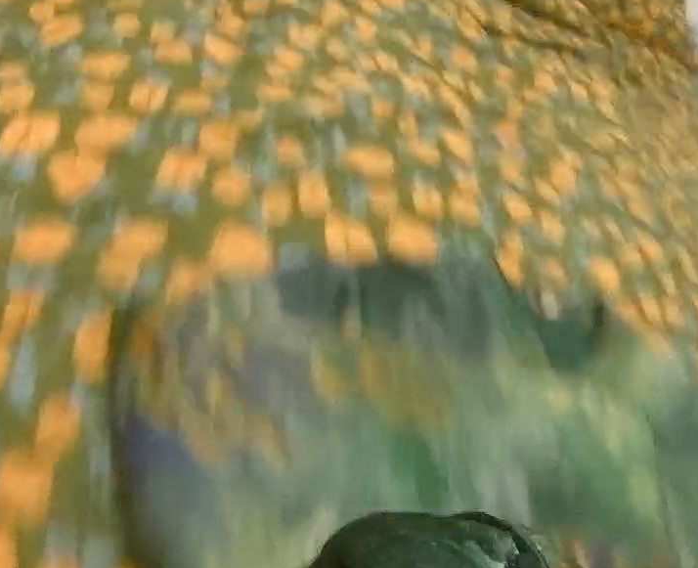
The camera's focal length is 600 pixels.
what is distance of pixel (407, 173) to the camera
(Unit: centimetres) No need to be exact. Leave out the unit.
54
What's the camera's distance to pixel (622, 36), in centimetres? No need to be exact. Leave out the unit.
122
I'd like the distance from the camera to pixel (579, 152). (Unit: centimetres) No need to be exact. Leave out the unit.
75
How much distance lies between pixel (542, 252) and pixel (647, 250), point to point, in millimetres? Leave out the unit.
194
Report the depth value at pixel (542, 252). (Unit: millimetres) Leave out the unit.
559
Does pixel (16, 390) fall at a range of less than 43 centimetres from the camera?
yes
